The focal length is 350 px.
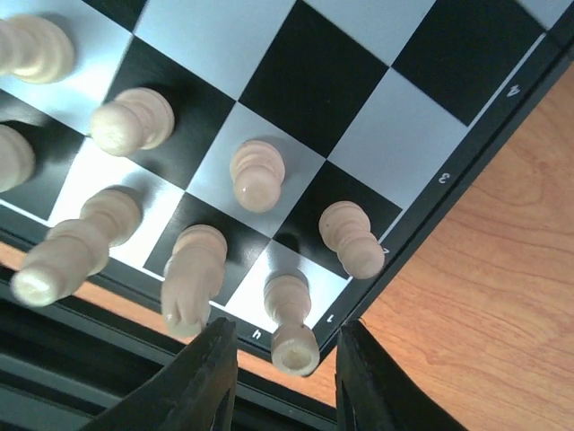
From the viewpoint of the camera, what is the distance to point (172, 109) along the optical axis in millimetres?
100

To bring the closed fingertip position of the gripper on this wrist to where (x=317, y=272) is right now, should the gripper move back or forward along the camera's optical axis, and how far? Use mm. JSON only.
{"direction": "forward", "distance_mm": 28}

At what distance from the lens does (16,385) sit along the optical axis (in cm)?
15.6

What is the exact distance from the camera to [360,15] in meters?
0.094

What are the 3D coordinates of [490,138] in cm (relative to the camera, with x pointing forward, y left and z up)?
(11.0, -6.4, 2.4)

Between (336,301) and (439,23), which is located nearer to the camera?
(439,23)

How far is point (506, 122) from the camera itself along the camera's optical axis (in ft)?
0.355

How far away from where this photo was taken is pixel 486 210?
5.40 inches

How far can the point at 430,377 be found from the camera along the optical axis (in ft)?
0.551

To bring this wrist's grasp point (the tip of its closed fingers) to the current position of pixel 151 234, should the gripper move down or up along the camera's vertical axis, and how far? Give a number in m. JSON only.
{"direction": "up", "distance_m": 0.027}

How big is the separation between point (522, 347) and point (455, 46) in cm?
14.4

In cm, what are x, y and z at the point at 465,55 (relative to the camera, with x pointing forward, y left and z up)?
(10.0, -5.1, 4.6)

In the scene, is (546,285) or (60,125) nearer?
(60,125)

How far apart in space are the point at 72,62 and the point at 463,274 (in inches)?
6.17

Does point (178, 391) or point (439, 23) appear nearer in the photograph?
point (178, 391)

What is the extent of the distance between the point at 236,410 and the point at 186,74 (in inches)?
6.19

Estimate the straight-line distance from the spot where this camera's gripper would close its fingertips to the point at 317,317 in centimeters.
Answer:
3.7

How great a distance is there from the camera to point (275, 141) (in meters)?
0.105

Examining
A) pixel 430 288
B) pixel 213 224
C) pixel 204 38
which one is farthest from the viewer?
pixel 430 288

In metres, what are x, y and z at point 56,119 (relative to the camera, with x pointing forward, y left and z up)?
(0.099, 0.065, 0.027)

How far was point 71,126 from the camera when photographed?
0.326ft

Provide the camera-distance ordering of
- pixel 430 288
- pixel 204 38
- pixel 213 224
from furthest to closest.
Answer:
pixel 430 288
pixel 213 224
pixel 204 38

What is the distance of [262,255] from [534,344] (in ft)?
0.466

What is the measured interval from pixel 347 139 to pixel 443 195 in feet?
0.126

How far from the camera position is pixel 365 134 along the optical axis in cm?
10.6

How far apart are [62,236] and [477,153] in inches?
4.71

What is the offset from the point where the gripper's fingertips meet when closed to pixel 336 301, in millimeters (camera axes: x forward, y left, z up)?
(33, -17, 2)
